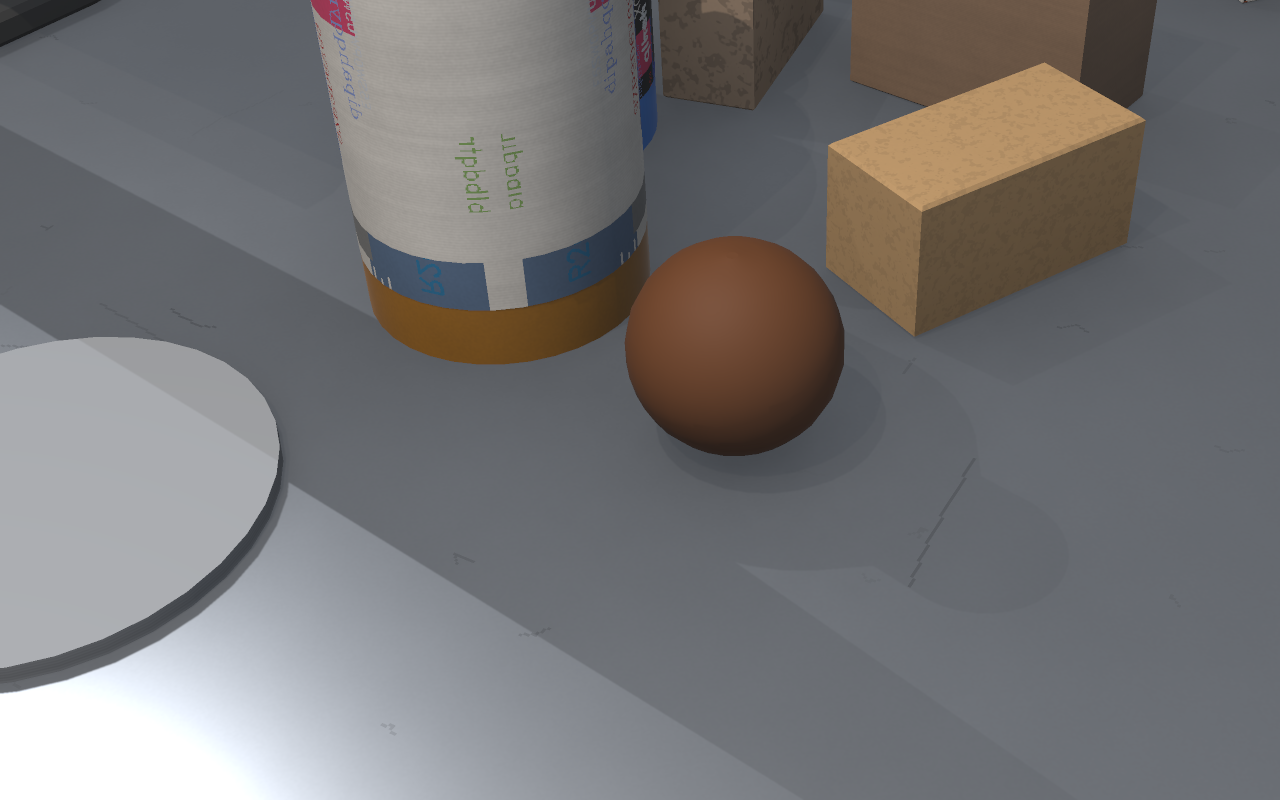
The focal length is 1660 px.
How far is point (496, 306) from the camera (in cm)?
35.8
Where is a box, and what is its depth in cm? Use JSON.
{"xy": [980, 195], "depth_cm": 35.2}
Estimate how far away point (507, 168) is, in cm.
33.7
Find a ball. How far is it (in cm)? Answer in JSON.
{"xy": [734, 346], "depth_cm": 31.1}
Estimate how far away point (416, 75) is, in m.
0.324
